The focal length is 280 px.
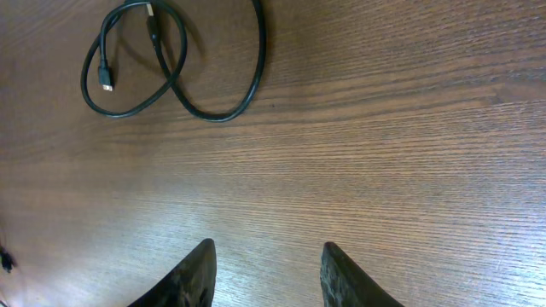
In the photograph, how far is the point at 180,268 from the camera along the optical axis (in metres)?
0.07

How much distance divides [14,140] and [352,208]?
0.60 m

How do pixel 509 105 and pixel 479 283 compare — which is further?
pixel 479 283

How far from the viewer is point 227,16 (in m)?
0.23

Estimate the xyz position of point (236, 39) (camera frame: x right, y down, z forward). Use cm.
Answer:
(-2.8, -9.5, 23.2)

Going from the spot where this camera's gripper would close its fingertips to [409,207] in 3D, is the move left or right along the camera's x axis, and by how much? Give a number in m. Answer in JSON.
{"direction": "right", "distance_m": 0.094}

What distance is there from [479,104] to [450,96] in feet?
0.05

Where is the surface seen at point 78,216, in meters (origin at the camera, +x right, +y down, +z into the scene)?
(-0.297, 0.097, 0.424)

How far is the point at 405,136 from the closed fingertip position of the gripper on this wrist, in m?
0.13

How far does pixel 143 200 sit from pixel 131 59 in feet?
0.54

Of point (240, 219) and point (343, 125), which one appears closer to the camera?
point (343, 125)

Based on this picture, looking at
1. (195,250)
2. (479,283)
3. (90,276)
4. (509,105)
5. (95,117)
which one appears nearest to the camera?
(195,250)

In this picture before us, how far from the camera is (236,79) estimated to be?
23.8cm

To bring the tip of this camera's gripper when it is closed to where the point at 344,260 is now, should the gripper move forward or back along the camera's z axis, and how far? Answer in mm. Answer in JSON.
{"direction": "back", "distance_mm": 18}

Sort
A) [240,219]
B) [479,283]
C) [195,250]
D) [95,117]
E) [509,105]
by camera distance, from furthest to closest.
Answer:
[95,117]
[240,219]
[479,283]
[509,105]
[195,250]

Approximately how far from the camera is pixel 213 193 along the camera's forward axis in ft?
0.90

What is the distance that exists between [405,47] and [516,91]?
0.06 meters

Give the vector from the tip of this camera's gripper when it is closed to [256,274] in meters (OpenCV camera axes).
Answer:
(-0.013, 0.081, 0.169)

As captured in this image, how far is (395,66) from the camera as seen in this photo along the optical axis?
17.7 cm

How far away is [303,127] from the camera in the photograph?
0.21 metres

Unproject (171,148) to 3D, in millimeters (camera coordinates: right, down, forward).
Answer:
(-104, -5, 292)

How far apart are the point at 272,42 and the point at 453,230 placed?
0.18 m

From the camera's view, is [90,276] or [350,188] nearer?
[350,188]

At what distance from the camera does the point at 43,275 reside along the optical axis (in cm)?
53.4

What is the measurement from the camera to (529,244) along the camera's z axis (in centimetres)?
15.8

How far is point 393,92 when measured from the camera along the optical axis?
180 millimetres

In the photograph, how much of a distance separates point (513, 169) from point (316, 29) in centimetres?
14.9
